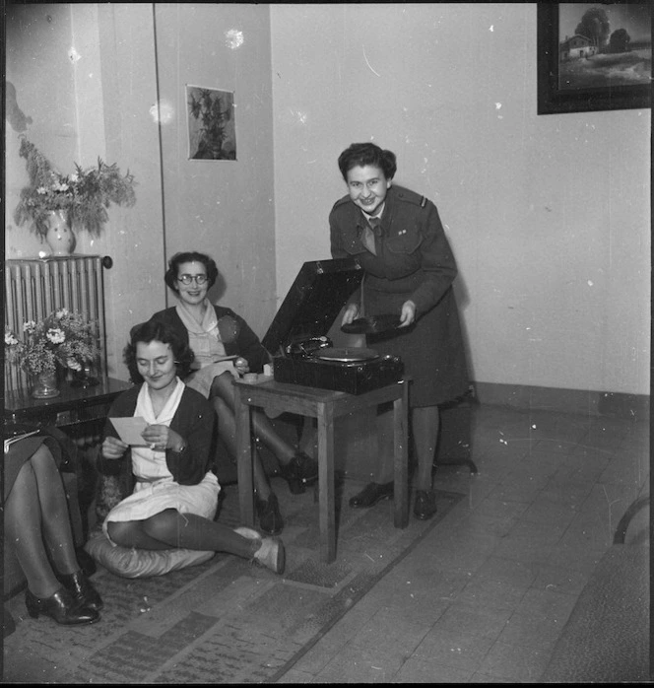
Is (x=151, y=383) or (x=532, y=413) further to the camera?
(x=532, y=413)

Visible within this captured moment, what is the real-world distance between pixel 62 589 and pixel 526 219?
3.56m

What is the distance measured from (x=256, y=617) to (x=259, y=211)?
2.57 m

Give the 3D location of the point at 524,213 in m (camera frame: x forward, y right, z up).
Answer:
(4.93, 1.22, 0.81)

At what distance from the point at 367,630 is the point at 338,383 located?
85 cm

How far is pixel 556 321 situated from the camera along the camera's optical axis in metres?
4.91

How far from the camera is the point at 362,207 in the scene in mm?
3141

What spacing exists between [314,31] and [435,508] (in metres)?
2.74

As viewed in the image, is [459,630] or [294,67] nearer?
[459,630]

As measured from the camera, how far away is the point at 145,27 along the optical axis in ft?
12.5

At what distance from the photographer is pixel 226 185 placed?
416cm

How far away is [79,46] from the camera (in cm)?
341

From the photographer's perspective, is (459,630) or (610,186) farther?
(610,186)

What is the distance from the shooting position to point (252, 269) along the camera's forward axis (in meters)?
4.50

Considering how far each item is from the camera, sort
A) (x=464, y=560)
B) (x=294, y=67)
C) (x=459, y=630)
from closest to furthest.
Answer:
1. (x=459, y=630)
2. (x=464, y=560)
3. (x=294, y=67)

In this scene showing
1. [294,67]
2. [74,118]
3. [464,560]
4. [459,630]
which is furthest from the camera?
[294,67]

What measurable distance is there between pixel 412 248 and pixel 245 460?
1068mm

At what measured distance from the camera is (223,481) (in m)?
3.42

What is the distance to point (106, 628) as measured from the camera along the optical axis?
2424mm

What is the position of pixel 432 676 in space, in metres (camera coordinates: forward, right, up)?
(2.16, 0.29, -0.90)

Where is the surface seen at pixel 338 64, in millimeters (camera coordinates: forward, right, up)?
(4699, 67, 1643)

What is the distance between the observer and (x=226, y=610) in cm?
253

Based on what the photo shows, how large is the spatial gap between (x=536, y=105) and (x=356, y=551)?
10.1 ft
